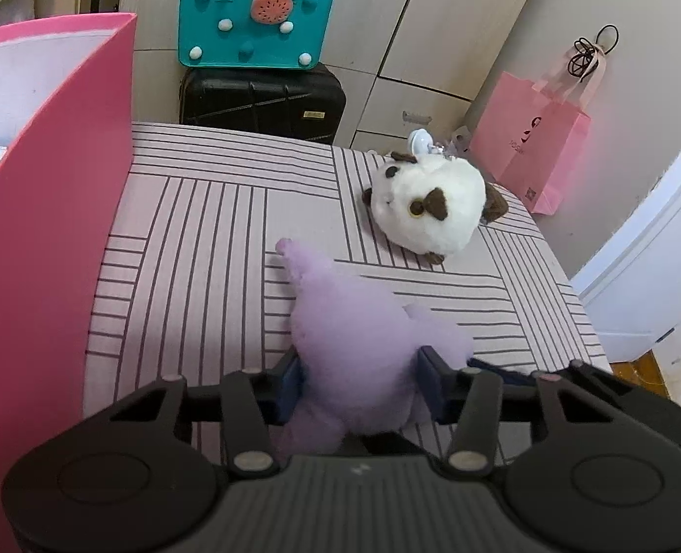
Prompt: Please tell me the depth of the black suitcase at [263, 100] as seen from the camera.
Response: The black suitcase at [263, 100] lies at roughly 66.6 centimetres from the camera.

Prompt: The pink paper bag at [538, 144] and the striped tabletop at [199, 242]: which is further from the camera?
Response: Of the pink paper bag at [538, 144] and the striped tabletop at [199, 242], the more remote from the camera is the pink paper bag.

Prompt: how far is the teal bag at [258, 21] from the pink paper bag at [538, 144] in real life
Response: Measured in 3D, the distance from the pink paper bag at [538, 144] to the teal bag at [258, 21] is 65.2 centimetres.

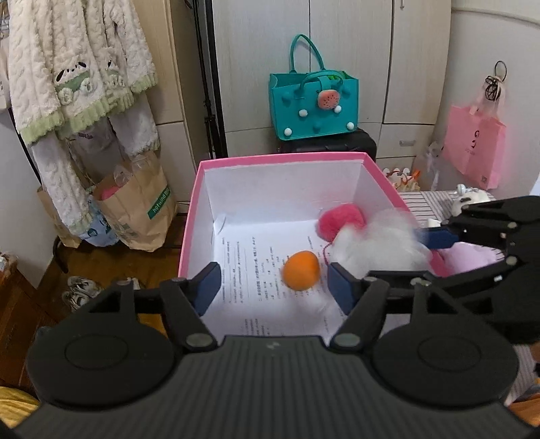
Prompt: Please tell me the depth of the teal felt bag at [314, 105] as seen from the camera.
Response: The teal felt bag at [314, 105] lies at roughly 76.0 centimetres from the camera.

Prompt: The pink box at [192, 209] and the pink bag at [473, 149]: which is further from the camera?
Response: Of the pink box at [192, 209] and the pink bag at [473, 149], the more remote from the camera is the pink bag.

Prompt: how far is the spot at pixel [151, 118] from the pink bag at [473, 149] in real life
Response: Measured in 3D, the distance from the pink bag at [473, 149] to the spot at pixel [151, 118] is 134.3 centimetres.

